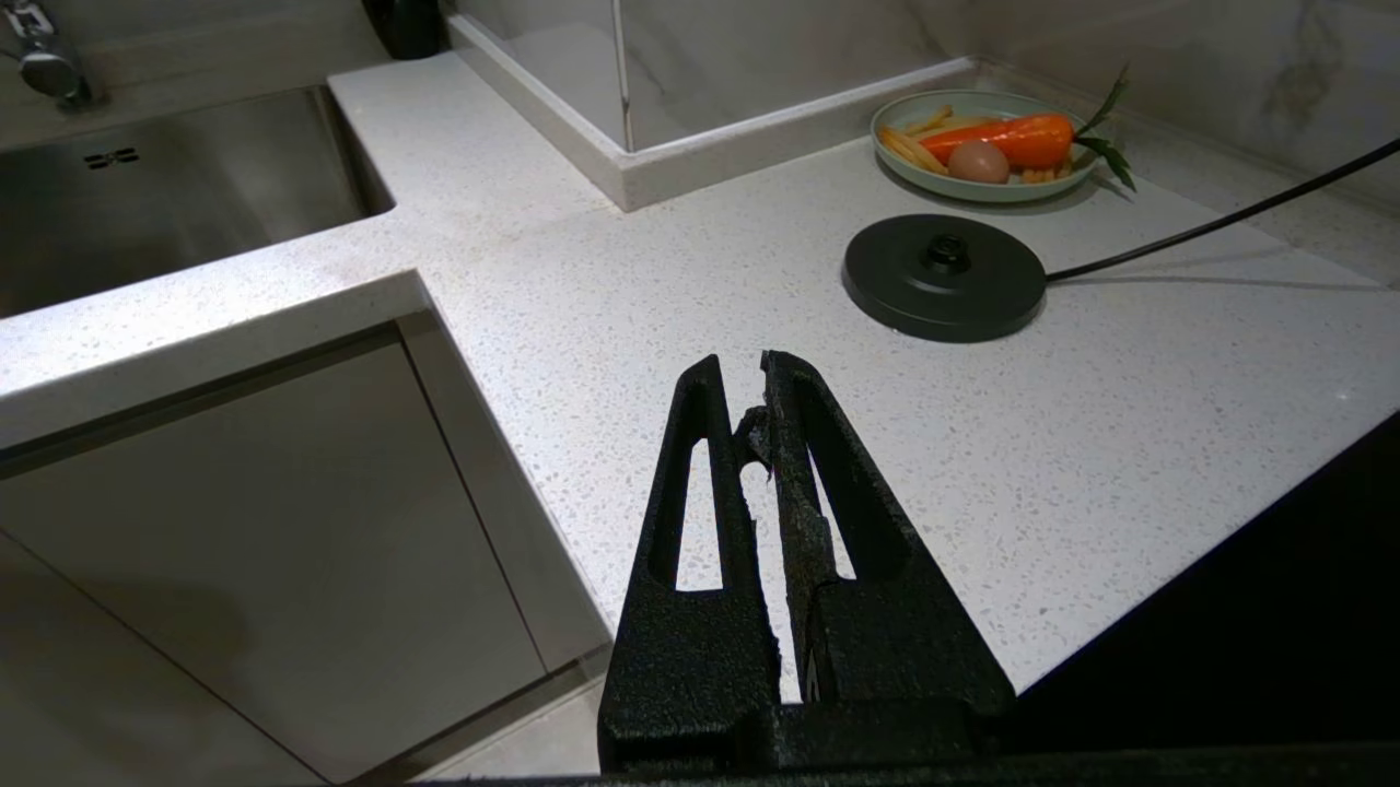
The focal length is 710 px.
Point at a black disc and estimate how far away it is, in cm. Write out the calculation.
Location: (941, 274)
Opposite edges: (844, 259), (1042, 296)
Size in the image = sqrt((1042 - 844)^2 + (296 - 259)^2) = 201 px
Actual size ≈ 14.0 cm
Distance from the camera = focal length * actual size / size in the image = 710 * 14.0 / 201 = 49.5 cm
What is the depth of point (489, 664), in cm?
99.2
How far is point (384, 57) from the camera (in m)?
0.911
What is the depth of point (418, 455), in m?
0.698
